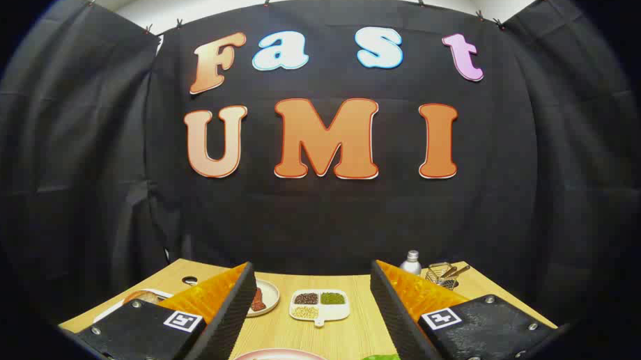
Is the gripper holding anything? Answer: No, its fingers are open and empty.
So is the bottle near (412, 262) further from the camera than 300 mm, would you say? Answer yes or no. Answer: yes
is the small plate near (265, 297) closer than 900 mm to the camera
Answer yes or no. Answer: yes
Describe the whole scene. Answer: A light wooden table stands in front of a dark curtain with large cut-out letters reading "Fast UMI". On the table are plates, a white divided dish holding small piles of food-like bits, a small whitish bottle or shaker, and a wire basket or rack. Two gripper fingers with orange inner parts and black-and-white markers reach in from the bottom of the view.
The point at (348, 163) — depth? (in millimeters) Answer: 776 mm
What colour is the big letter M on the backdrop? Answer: Orange.
